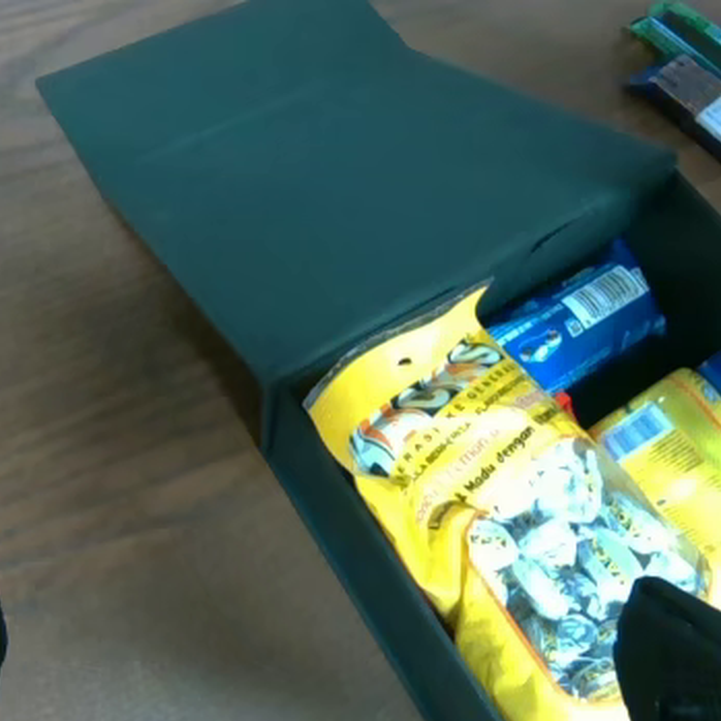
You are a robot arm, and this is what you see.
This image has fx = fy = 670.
If the robot picked up the box at <333, 176>, would it need to carry it left or right to reach the packet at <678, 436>?
=> Right
Take the box at <333, 176> as the reference point: in the frame, is the packet up or down from it?
=> Down
